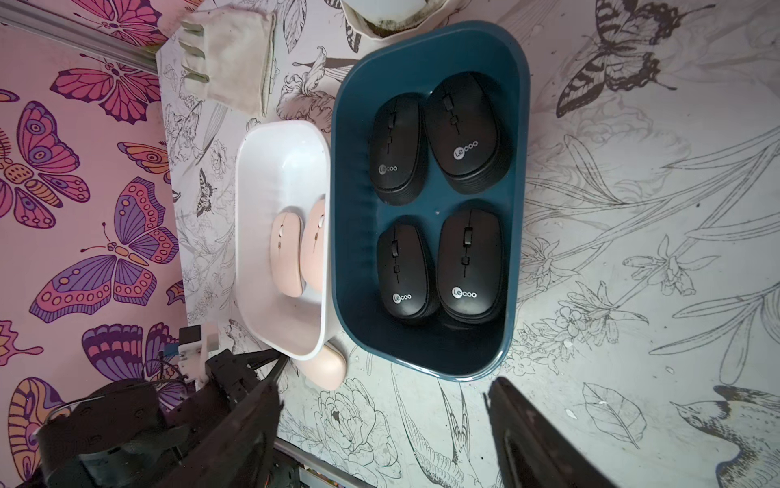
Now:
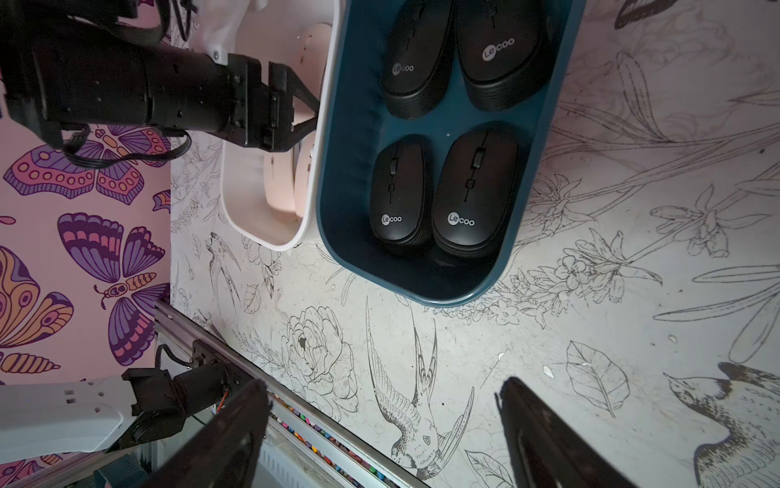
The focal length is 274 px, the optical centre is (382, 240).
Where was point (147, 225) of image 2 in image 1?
[164, 320]
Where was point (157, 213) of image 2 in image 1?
[171, 306]
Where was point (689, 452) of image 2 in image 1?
[711, 472]
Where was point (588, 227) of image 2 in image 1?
[575, 280]
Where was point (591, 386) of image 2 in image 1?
[612, 423]
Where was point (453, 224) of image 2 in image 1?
[458, 297]
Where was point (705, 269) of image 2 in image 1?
[680, 306]
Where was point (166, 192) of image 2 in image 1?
[178, 284]
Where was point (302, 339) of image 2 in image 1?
[335, 412]
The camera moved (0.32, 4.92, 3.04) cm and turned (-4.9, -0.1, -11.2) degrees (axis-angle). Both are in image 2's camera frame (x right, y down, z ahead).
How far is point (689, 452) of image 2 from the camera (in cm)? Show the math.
Match in image 1: (711, 472)
Lens distortion: small, but non-square pixels can throw off triangulation
Depth by eye ~ 16.8 cm
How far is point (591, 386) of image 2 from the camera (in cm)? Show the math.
Match in image 1: (612, 423)
Lens distortion: small, but non-square pixels can throw off triangulation
Depth by eye ~ 19.4 cm
